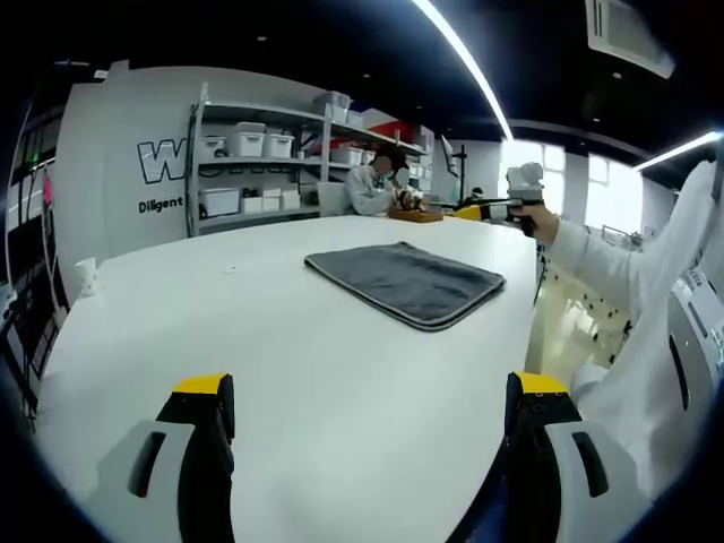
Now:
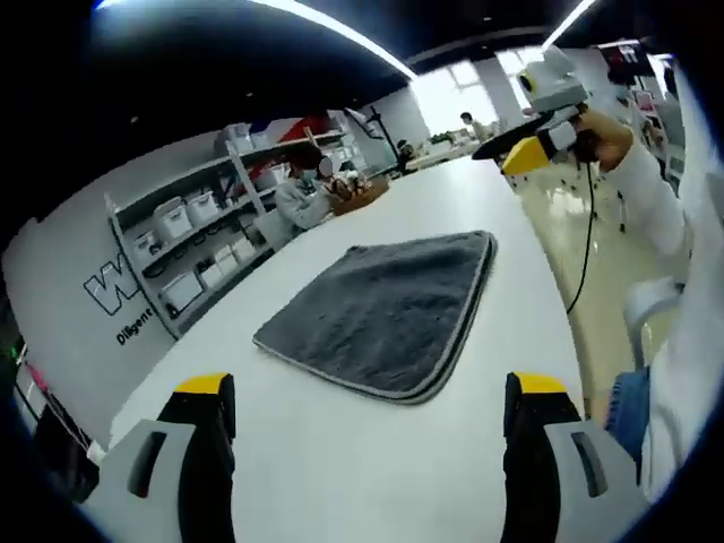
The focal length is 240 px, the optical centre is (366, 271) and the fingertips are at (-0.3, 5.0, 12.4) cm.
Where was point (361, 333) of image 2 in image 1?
[400, 286]
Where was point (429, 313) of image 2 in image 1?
[448, 295]
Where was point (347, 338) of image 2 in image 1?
[389, 285]
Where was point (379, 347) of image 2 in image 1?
[410, 296]
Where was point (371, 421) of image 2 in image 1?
[388, 331]
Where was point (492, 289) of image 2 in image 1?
[492, 304]
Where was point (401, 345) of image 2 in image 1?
[425, 300]
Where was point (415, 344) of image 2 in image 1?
[434, 303]
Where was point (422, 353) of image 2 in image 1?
[438, 309]
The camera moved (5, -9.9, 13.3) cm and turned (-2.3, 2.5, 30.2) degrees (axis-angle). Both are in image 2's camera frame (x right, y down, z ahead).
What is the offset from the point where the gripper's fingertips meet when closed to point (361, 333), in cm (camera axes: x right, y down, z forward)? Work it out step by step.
Same point in image 1: (400, 286)
Lens distortion: small
Corrected for the turn = (400, 286) rotated by (2.3, -2.5, -30.2) degrees = (390, 260)
Parallax in y = 260 - 333 = -73 px
Pixels from centre = 260 - 271 = -11 px
Depth = (focal length * move down - pixels from centre * move ahead) / parallax = (240 * (-9.9) - (-11) * 13.3) / (-73) = (-2376 - (-146.3)) / (-73) = -2229.7 / (-73) = 30.5 cm
Right of the camera = (x - centre x) * depth / focal length = (361 - 366) * 30.5 / 240 = -0.6 cm
Down from the camera = (y - centre y) * depth / focal length = (333 - 271) * 30.5 / 240 = 7.9 cm
From the fingertips = (right, down, depth) - fingertips = (-0.6, 7.9, 30.5) - (-0.3, 5.0, 12.4) = (-0.3, 2.9, 18.1) cm
Is that point where the fingertips would close? no
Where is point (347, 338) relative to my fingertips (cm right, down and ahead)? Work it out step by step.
Same point in image 1: (389, 285)
Lens distortion: small
Corrected for the turn = (389, 285) rotated by (2.3, -2.5, -30.2) degrees = (380, 265)
Parallax in y = 265 - 338 = -73 px
Pixels from centre = 265 - 271 = -6 px
Depth = (focal length * move down - pixels from centre * move ahead) / parallax = (240 * (-9.9) - (-6) * 13.3) / (-73) = (-2376 - (-79.8)) / (-73) = -2296.2 / (-73) = 31.5 cm
Right of the camera ~ -2.5 cm
Down from the camera ~ 9.1 cm
From the fingertips = (right, down, depth) - fingertips = (-2.5, 9.1, 31.5) - (-0.3, 5.0, 12.4) = (-2.2, 4.1, 19.1) cm
Is that point where the fingertips would close? no
